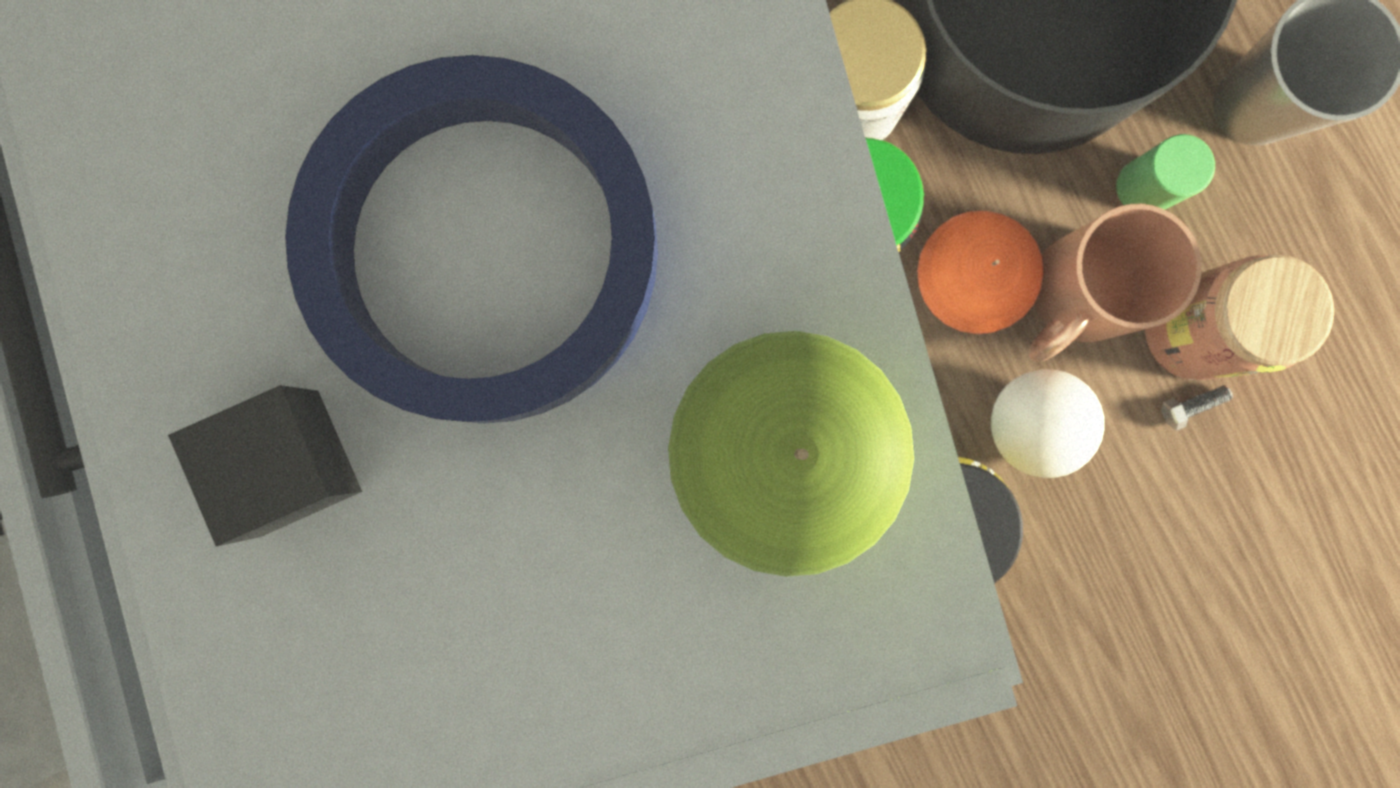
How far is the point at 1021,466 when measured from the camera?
794mm

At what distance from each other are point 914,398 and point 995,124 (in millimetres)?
502

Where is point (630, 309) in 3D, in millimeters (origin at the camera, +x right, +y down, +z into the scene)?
(-19, -23, 322)

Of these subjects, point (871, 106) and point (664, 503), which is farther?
point (871, 106)

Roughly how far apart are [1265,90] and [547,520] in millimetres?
621

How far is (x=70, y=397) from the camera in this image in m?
0.358

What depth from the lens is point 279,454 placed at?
1.025 feet

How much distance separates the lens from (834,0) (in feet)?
2.799

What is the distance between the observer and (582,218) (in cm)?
34.7

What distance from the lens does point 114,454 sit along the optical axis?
0.344 meters

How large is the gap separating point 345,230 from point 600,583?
0.403 feet

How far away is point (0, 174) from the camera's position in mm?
483

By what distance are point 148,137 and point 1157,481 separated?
700mm

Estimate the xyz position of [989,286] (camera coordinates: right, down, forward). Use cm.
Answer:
(18.6, -6.9, 77.1)

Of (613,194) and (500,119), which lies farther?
(500,119)

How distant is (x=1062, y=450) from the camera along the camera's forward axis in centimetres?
77.2

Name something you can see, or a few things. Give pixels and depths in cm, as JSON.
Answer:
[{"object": "cube", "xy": [264, 464], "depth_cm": 31.2}, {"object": "ball", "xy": [1047, 423], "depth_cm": 77.0}]

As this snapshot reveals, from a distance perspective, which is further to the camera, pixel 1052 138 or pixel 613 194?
pixel 1052 138
